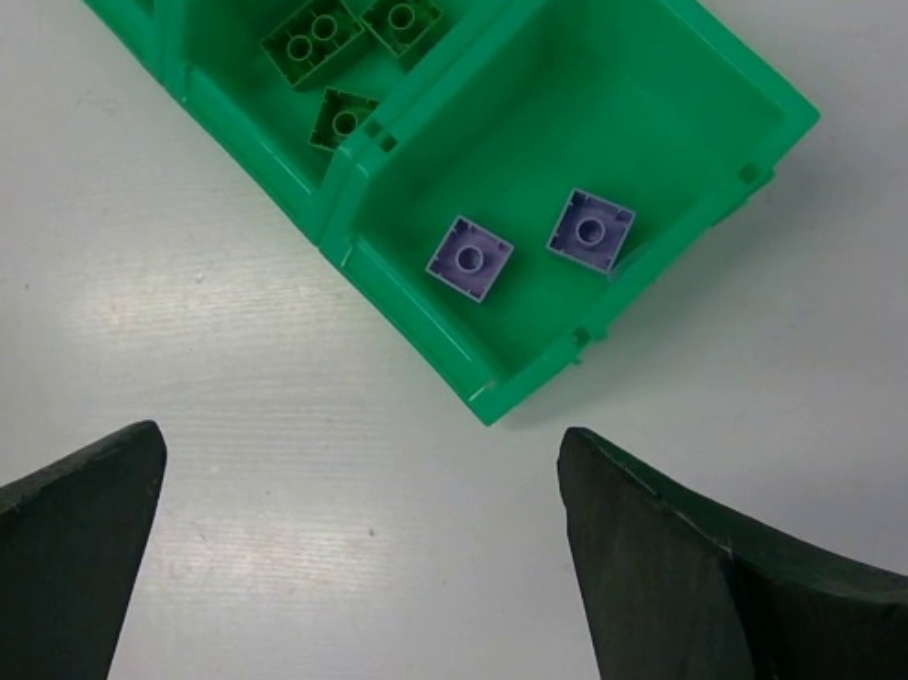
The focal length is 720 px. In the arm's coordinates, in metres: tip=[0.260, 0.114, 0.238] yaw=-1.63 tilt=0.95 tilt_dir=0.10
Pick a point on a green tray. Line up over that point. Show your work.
Green tray: pixel (571, 72)
Where the gripper would land: (467, 416)
Error right in the image ~ 0.049 m
Error up in the image ~ 0.167 m
Image right, in the arm's axes = (cos(yaw), sin(yaw)) = (cos(-1.63), sin(-1.63)) = (-0.059, -0.998)
Image up, in the arm's axes = (-sin(yaw), cos(yaw)) = (0.998, -0.059)
Move = error right * image right + error up * image up = 0.049 * (-0.059, -0.998) + 0.167 * (0.998, -0.059) = (0.164, -0.059) m
Goal = tip + move = (0.260, 0.114) + (0.164, -0.059) = (0.424, 0.055) m
Distance to move = sqrt(0.164**2 + (-0.059)**2) = 0.174 m
Lined up before moving (within 0.02 m)? 0.174 >= 0.02, so no
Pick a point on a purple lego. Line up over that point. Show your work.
Purple lego: pixel (472, 255)
Where the gripper would land: (467, 416)
Error right in the image ~ 0.001 m
Error up in the image ~ 0.078 m
Image right, in the arm's axes = (cos(yaw), sin(yaw)) = (cos(-1.63), sin(-1.63)) = (-0.059, -0.998)
Image up, in the arm's axes = (-sin(yaw), cos(yaw)) = (0.998, -0.059)
Move = error right * image right + error up * image up = 0.001 * (-0.059, -0.998) + 0.078 * (0.998, -0.059) = (0.078, -0.006) m
Goal = tip + move = (0.260, 0.114) + (0.078, -0.006) = (0.338, 0.108) m
Distance to move = sqrt(0.078**2 + (-0.006)**2) = 0.078 m
Lined up before moving (within 0.02 m)? 0.078 >= 0.02, so no
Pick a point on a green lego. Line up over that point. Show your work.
Green lego: pixel (402, 19)
Where the gripper would land: (467, 416)
Error right in the image ~ -0.033 m
Error up in the image ~ 0.200 m
Image right, in the arm's axes = (cos(yaw), sin(yaw)) = (cos(-1.63), sin(-1.63)) = (-0.059, -0.998)
Image up, in the arm's axes = (-sin(yaw), cos(yaw)) = (0.998, -0.059)
Move = error right * image right + error up * image up = -0.033 * (-0.059, -0.998) + 0.200 * (0.998, -0.059) = (0.202, 0.021) m
Goal = tip + move = (0.260, 0.114) + (0.202, 0.021) = (0.462, 0.135) m
Distance to move = sqrt(0.202**2 + 0.021**2) = 0.203 m
Lined up before moving (within 0.02 m)? 0.203 >= 0.02, so no
